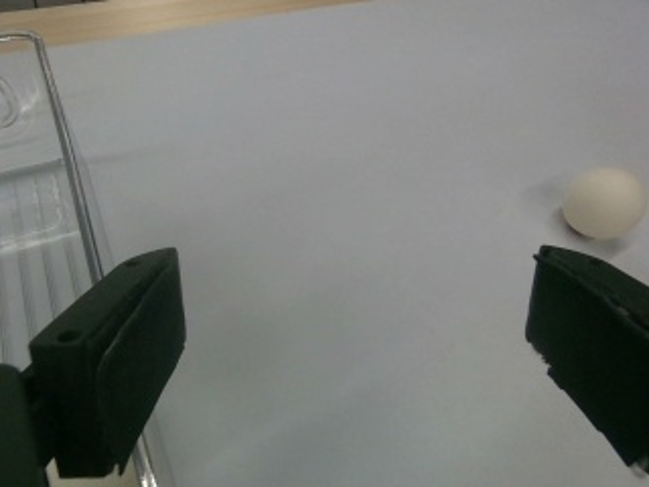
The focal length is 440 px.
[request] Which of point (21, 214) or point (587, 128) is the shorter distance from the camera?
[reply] Point (21, 214)
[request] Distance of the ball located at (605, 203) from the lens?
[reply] 23.6 cm
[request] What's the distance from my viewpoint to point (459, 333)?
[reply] 21.2 cm
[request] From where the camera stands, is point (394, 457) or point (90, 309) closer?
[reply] Point (90, 309)
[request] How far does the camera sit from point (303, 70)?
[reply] 32.2 cm
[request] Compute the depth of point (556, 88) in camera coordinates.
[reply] 35.5 cm
